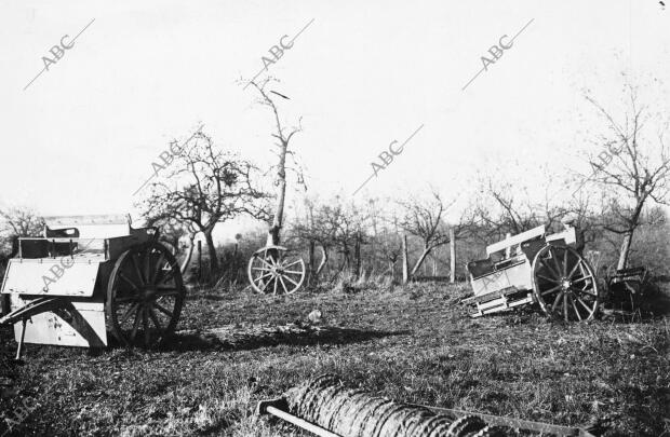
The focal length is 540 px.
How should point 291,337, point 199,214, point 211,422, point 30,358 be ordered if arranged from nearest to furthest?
point 211,422
point 30,358
point 291,337
point 199,214

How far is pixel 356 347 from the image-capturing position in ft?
23.7

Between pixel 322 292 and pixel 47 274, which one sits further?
pixel 322 292

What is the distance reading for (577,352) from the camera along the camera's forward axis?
20.4 feet

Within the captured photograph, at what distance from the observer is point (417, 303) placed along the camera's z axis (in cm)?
1208

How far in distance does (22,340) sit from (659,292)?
36.4 feet

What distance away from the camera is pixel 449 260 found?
78.0 ft

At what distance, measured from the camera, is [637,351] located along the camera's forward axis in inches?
229

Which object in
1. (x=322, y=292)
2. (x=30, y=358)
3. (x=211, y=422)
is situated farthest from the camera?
(x=322, y=292)

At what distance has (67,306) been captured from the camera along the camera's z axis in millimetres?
6945

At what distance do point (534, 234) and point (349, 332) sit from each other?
12.8ft

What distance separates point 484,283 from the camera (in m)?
9.96

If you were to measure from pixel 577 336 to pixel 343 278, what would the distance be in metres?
8.83

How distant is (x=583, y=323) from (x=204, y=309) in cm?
731

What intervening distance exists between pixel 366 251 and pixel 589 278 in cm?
1174

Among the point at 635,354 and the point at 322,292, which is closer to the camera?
the point at 635,354

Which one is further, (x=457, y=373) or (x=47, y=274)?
(x=47, y=274)

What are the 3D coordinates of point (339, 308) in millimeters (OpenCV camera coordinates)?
(105, 1939, 11773)

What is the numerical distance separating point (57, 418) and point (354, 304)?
27.9 ft

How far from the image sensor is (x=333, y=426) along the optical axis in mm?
3494

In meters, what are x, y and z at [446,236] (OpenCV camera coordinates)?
(4.01, 0.66, 19.52)

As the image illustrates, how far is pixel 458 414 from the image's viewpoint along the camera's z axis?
3.63 m

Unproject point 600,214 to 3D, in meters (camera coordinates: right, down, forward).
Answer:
(8.01, -0.13, 16.45)
